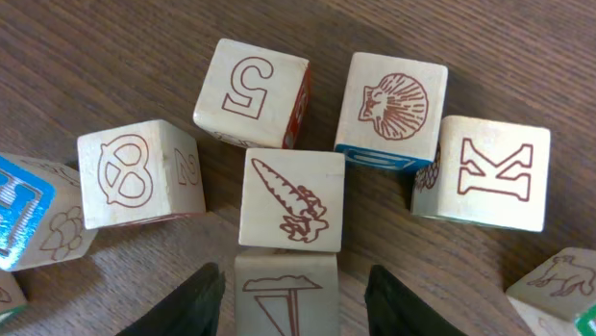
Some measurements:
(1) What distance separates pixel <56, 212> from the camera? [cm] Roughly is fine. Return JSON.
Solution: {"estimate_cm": 10}
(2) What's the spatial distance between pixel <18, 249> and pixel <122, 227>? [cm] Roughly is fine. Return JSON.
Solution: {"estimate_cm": 3}
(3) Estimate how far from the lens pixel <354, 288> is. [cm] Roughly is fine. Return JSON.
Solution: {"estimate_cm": 12}
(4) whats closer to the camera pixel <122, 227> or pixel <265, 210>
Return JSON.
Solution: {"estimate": "pixel <265, 210>"}
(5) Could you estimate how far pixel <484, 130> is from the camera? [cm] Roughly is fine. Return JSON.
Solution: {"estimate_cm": 9}
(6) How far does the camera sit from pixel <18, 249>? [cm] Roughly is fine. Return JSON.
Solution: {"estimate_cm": 10}
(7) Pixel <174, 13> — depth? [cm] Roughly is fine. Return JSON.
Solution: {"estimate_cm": 14}
